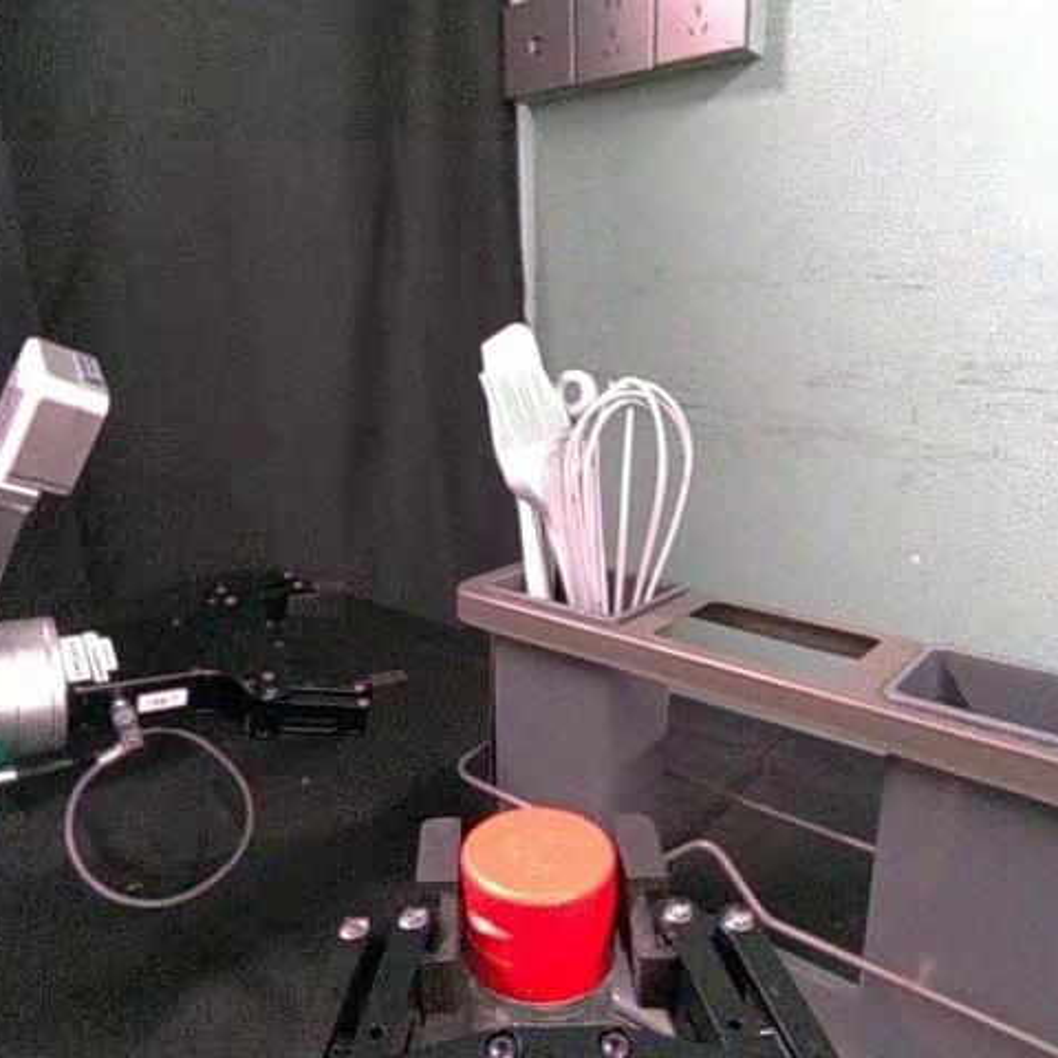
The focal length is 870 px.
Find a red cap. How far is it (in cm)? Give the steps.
Pixel: (538, 907)
Endpoints: (463, 907), (620, 907)
Size in pixels = 620 - 463 = 157 px
Actual size ~ 2.6 cm
Distance = focal length * actual size / size in pixels = 870 * 2.6 / 157 = 14.4 cm
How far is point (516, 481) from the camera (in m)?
0.32
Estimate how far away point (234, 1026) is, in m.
0.34
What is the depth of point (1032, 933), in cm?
23.1
